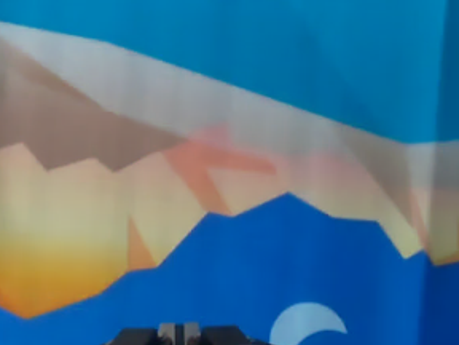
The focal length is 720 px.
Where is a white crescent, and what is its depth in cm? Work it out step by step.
Location: (306, 318)
Edge pixels: (269, 335), (337, 313)
Size in the image = √((337 - 269)² + (335 - 313)²) = 71 px
Real size ≈ 3.4 cm
Distance = focal length × real size / size in the image = 720 × 3.4 / 71 = 34.5 cm
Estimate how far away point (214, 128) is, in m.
0.34
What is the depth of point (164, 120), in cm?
33.8
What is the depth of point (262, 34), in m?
0.34
